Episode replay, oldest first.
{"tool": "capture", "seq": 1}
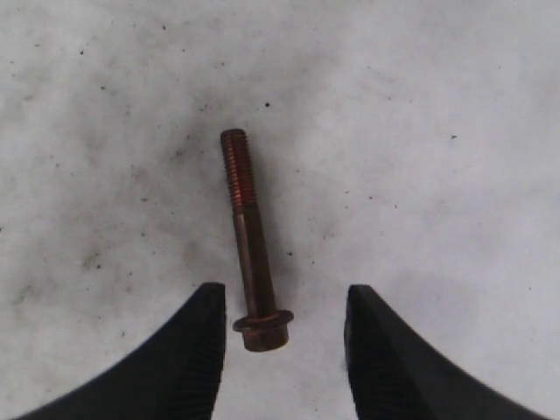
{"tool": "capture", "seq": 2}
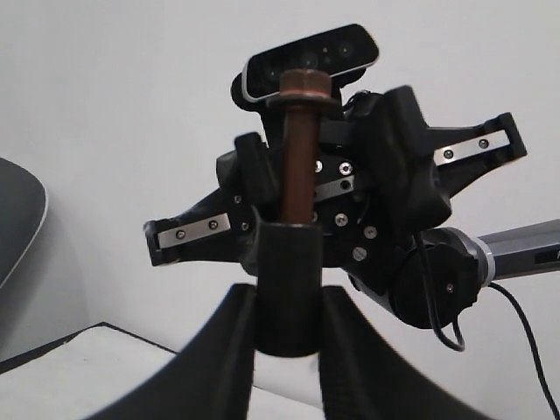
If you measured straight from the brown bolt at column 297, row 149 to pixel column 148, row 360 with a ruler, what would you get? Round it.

74 cm

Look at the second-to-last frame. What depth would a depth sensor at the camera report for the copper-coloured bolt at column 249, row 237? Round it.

15 cm

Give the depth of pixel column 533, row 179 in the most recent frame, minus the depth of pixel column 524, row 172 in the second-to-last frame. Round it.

45 cm

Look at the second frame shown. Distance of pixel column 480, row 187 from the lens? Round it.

63 cm

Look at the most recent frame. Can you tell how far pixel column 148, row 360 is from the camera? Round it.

75 cm

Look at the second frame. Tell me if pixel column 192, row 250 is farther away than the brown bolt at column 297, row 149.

yes

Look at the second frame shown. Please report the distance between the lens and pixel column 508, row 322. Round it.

65 cm

